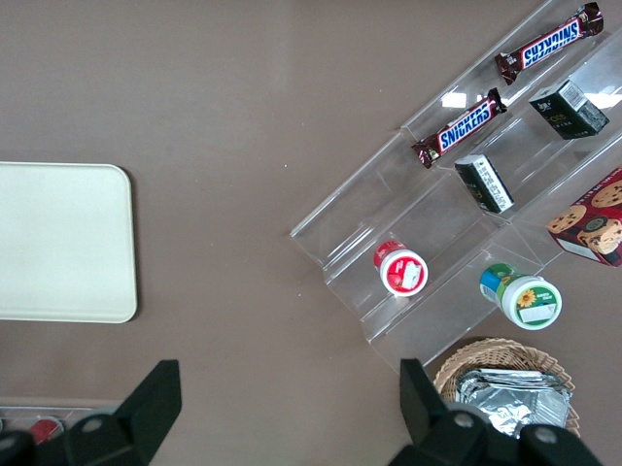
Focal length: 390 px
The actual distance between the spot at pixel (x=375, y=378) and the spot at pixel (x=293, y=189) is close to 34.4 cm.
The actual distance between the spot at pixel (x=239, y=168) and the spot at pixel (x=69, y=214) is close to 28.3 cm.
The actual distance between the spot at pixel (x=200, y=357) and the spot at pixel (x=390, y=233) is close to 37.9 cm.
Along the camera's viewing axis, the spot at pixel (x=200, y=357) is 65.3 cm out.
